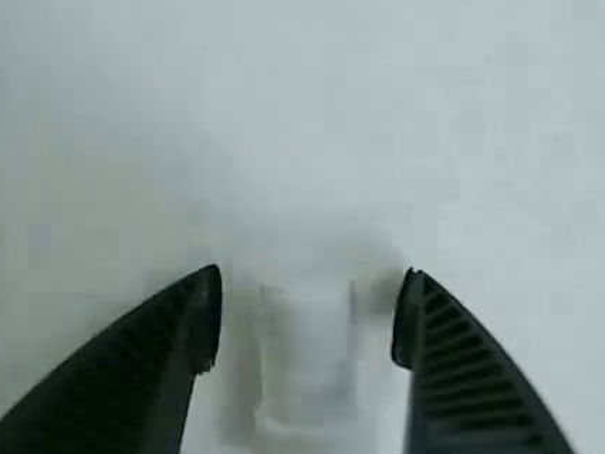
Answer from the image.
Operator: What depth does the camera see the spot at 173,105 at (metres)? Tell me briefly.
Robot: 0.129 metres from the camera.
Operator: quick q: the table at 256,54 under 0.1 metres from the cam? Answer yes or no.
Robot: No.
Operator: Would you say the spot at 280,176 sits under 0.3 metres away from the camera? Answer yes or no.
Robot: Yes.
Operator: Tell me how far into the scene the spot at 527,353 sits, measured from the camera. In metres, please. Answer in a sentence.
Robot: The camera is 0.148 metres from the spot at 527,353.
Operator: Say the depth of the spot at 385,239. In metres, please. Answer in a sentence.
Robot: That's 0.141 metres.
